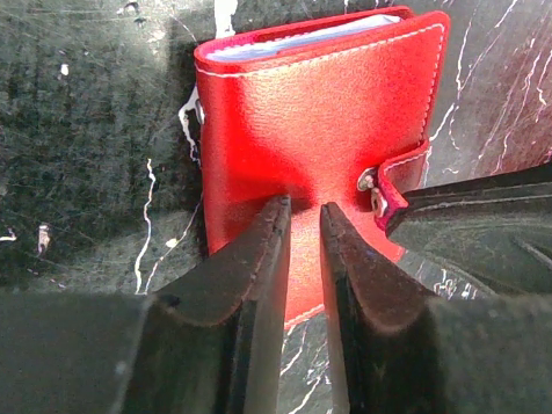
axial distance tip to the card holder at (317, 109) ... 0.01 metres
